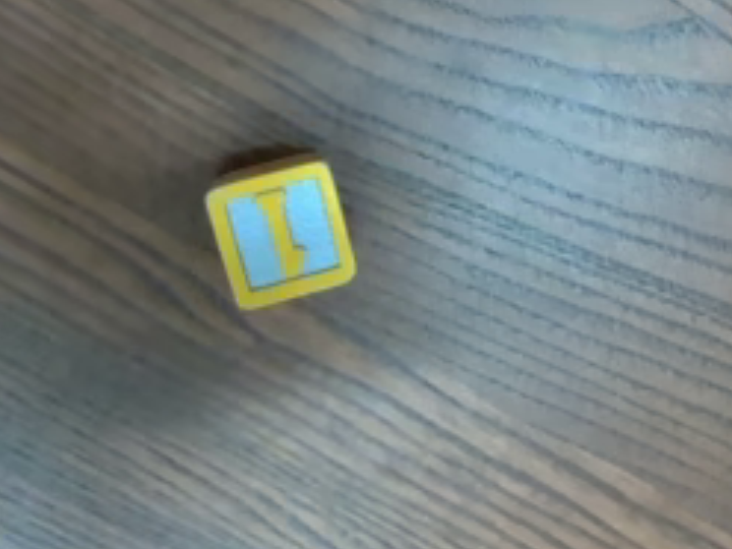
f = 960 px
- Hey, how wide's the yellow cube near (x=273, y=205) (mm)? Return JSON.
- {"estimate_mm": 30}
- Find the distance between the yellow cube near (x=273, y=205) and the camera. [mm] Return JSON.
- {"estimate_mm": 224}
